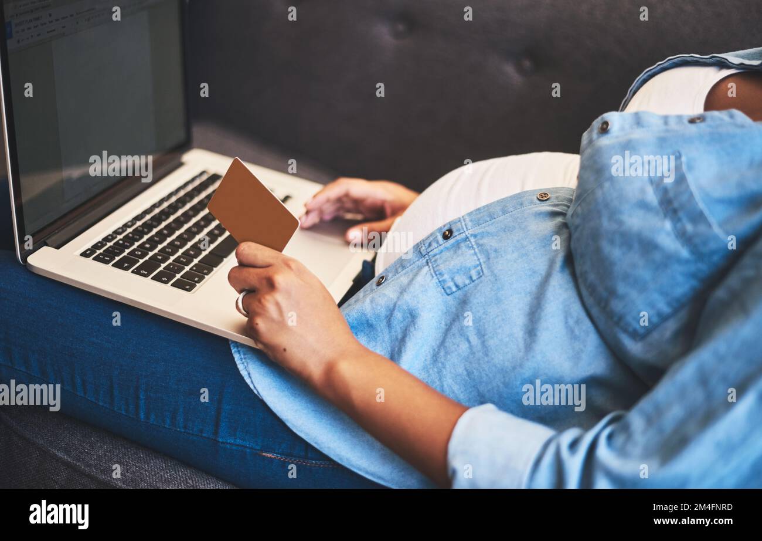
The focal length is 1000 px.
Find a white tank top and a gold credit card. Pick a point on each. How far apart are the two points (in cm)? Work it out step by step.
White tank top: at (537, 166), depth ≈ 97.1 cm
Gold credit card: at (251, 210), depth ≈ 84.1 cm
Offset in the image plane ≈ 26.5 cm
Depth offset = 97.1 − 84.1 = 13.0 cm
Straight-line distance = √(offset in the image plane² + depth offset²) = √(26.5² + 13.0²) = 29.5 cm
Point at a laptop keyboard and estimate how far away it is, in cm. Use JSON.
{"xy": [170, 238], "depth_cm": 97.4}
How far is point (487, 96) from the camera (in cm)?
122.3
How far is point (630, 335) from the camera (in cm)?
76.7
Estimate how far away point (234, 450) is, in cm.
88.2
